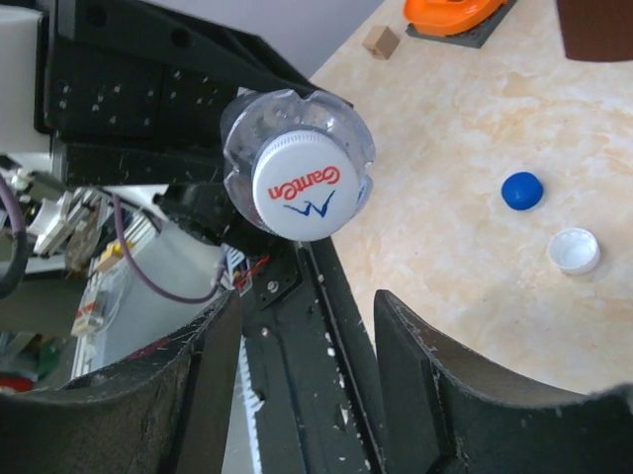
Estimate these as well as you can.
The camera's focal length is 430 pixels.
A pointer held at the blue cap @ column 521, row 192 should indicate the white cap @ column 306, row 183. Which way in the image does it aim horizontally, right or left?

left

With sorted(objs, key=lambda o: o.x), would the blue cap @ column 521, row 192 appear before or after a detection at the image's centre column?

after

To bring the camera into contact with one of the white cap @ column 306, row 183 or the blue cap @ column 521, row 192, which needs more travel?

the blue cap

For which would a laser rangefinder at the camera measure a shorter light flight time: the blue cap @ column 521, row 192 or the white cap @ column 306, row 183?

the white cap

